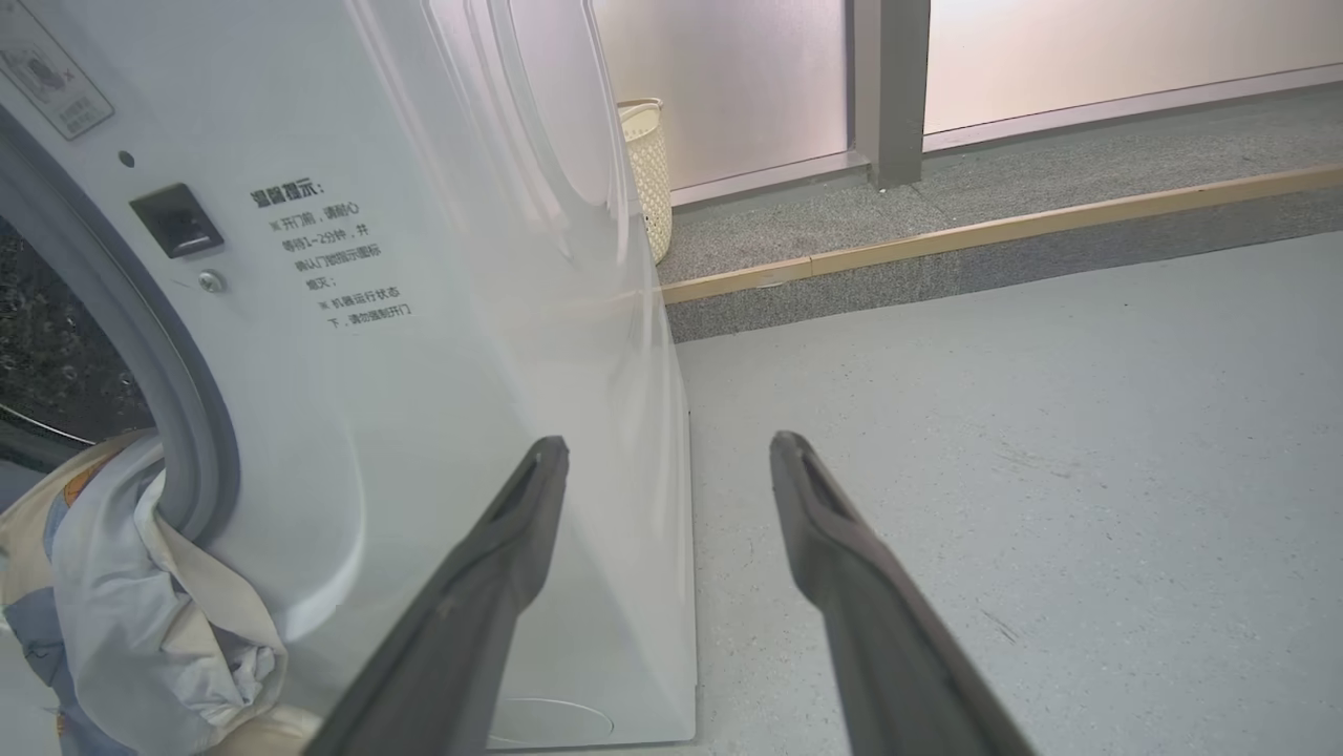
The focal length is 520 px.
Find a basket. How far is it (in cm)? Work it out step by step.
Pixel: (641, 111)
Opposite edges: (638, 99), (666, 252)
Apparent size = sqrt((666 - 638)**2 + (252 - 99)**2) = 156 px
Real size ~ 25.2 cm
Distance from the camera = focal length * real size / apparent size = 520 * 25.2 / 156 = 84.0 cm
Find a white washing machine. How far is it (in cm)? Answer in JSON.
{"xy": [319, 195], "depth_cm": 14.9}
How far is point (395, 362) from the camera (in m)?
0.18
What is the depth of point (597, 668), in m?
0.33
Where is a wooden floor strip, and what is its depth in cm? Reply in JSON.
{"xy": [1121, 208], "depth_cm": 78.6}
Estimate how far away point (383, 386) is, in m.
0.19
